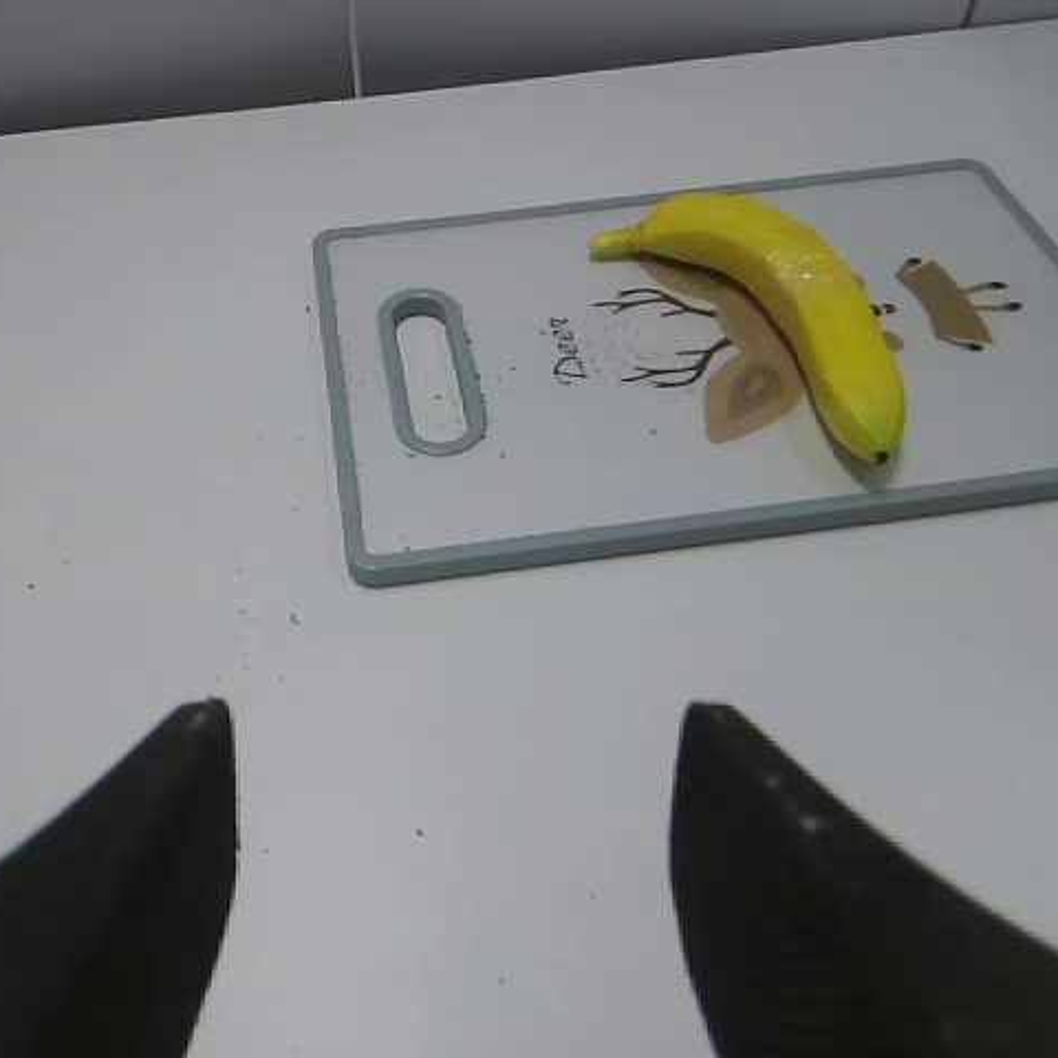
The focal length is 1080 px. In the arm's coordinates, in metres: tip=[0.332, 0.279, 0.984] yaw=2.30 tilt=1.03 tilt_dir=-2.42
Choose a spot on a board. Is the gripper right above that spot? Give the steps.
Board: at (362, 439)
Where the gripper would land: below the image
Offset right in the image ≈ -0.033 m
Offset up in the image ≈ 0.265 m
Image right, in the arm's axes = (cos(yaw), sin(yaw)) = (cos(2.30), sin(2.30)) = (-0.666, 0.746)
Image up, in the arm's axes = (-sin(yaw), cos(yaw)) = (-0.746, -0.666)
Move = offset right × image right + offset up × image up = -0.033 × (-0.666, 0.746) + 0.265 × (-0.746, -0.666) = (-0.176, -0.201) m
Goal = tip + move = (0.332, 0.279) + (-0.176, -0.201) = (0.156, 0.078) m
Length of the move = √((-0.176)² + (-0.201)²) = 0.267 m
Lined up (within 0.02 m)? 0.267 ≥ 0.02, so no
